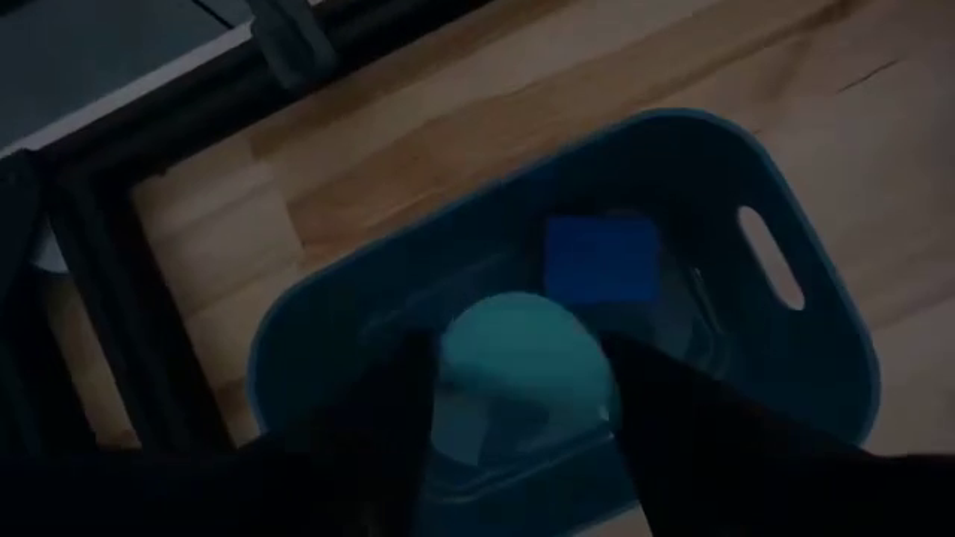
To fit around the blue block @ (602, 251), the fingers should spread 4 cm.
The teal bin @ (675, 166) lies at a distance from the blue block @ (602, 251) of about 4 cm.
